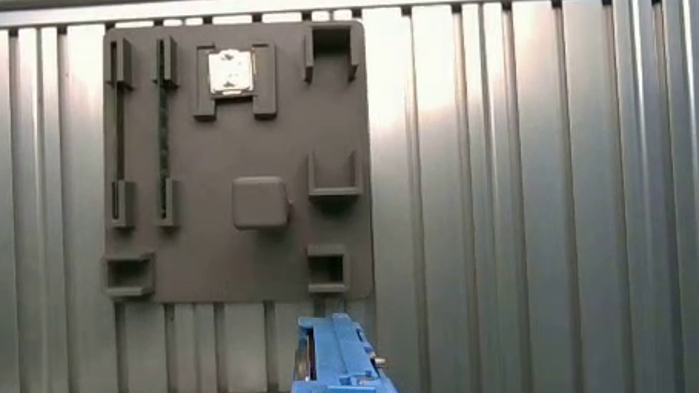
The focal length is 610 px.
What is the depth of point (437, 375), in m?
0.47
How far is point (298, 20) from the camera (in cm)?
48.6
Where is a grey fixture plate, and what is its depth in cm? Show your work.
Location: (234, 160)
Edge pixels: (232, 25), (240, 301)
Size in the image = √((240 − 232)² + (301 − 25)²) = 276 px
True size ≈ 21.7 cm
Depth = focal length × true size / size in the image = 610 × 21.7 / 276 = 48.0 cm
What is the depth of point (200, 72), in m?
0.47
